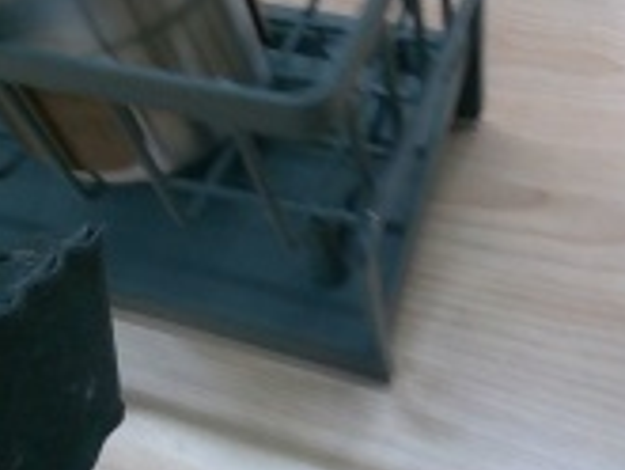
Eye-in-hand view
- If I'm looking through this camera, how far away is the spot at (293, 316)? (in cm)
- 21.5 centimetres
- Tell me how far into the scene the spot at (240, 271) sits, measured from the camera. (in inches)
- 8.8 inches
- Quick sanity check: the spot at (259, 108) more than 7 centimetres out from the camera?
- yep
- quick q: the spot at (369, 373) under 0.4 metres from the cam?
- yep
